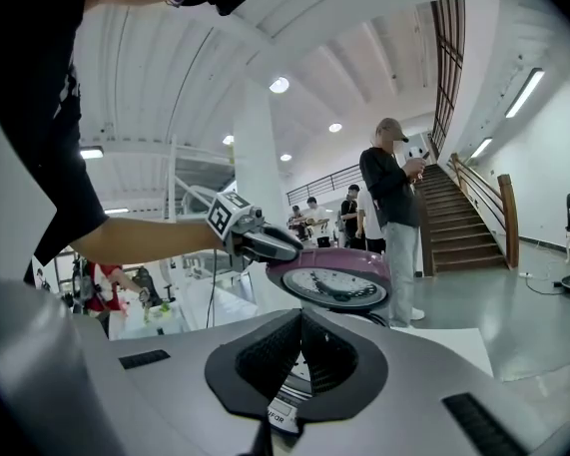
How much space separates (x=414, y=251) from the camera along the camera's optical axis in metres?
0.829

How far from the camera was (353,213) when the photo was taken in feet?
7.030

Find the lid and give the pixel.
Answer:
(338, 276)

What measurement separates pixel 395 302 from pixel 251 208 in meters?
1.122

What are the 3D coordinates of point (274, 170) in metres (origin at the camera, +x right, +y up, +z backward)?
(-0.085, 0.429, -1.088)

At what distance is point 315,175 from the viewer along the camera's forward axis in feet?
22.120

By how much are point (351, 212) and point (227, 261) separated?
6.245 ft

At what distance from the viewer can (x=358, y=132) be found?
5241mm

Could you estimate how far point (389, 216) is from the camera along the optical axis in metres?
0.853

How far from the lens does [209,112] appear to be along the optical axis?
1577 millimetres

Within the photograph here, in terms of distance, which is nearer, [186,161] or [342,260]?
[342,260]

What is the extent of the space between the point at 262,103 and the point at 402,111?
6.500m

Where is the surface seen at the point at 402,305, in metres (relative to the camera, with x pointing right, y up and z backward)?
(0.799, -0.533, -0.774)

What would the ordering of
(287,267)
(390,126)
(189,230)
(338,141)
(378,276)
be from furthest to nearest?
(338,141) → (390,126) → (189,230) → (287,267) → (378,276)

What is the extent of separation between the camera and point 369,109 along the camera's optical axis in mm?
4759

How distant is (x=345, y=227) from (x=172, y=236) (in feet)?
7.443

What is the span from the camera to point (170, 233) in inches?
11.60

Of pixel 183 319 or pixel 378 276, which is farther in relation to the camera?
pixel 183 319
